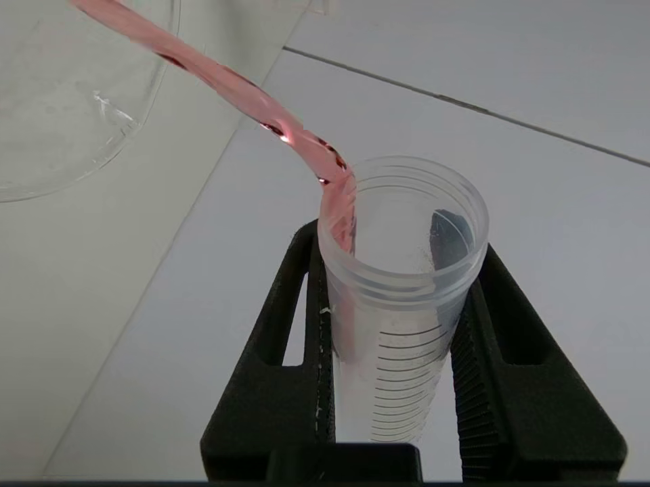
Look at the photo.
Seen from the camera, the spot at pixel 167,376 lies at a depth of 0.32 meters.
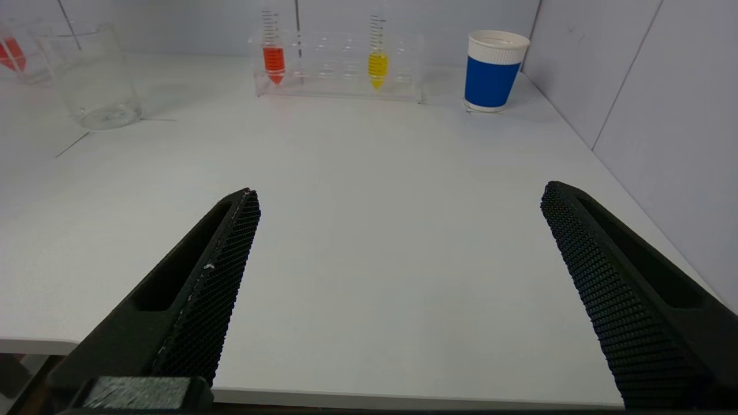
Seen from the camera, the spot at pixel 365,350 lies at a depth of 0.23 meters.
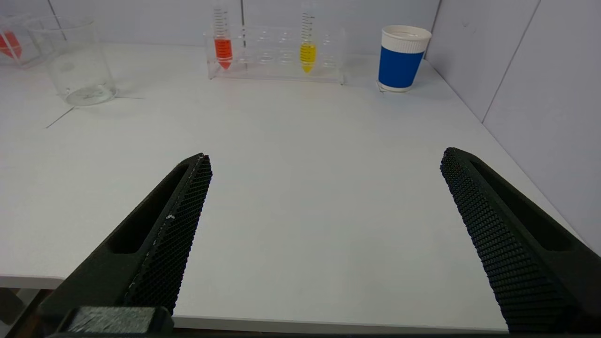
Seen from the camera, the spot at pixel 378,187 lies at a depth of 0.32 meters.
